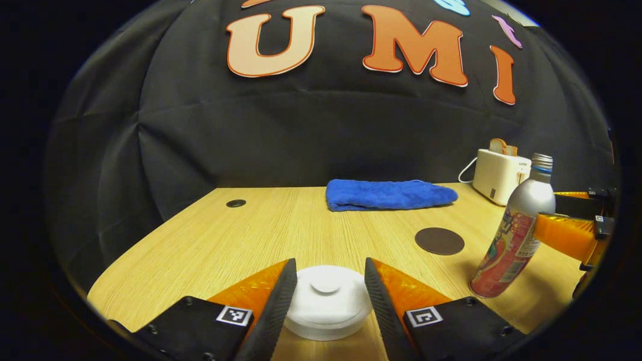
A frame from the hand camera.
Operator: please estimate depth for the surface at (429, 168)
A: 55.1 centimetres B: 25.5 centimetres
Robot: A: 55.1 centimetres
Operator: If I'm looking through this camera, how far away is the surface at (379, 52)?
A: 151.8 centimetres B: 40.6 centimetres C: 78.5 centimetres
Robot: B: 40.6 centimetres
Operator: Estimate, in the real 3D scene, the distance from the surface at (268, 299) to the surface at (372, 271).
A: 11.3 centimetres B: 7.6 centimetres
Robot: B: 7.6 centimetres
